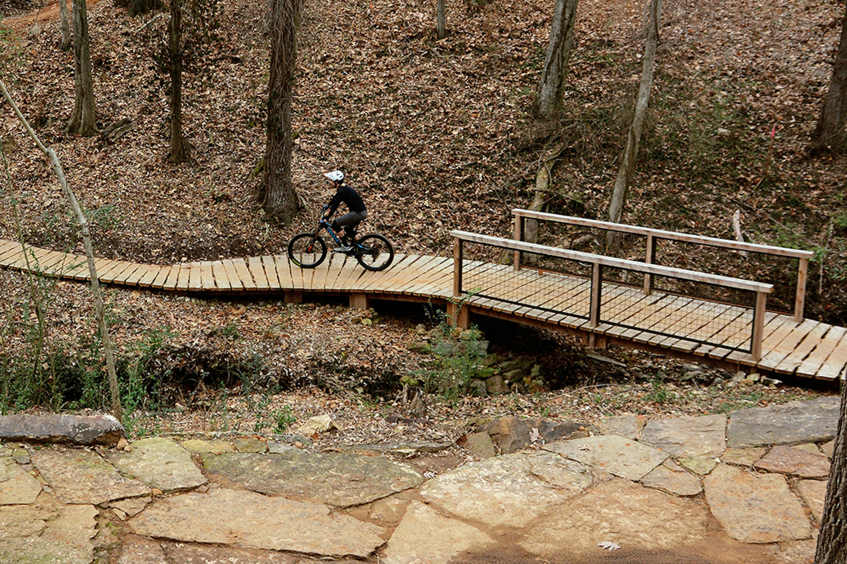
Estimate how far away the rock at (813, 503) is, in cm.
525.0
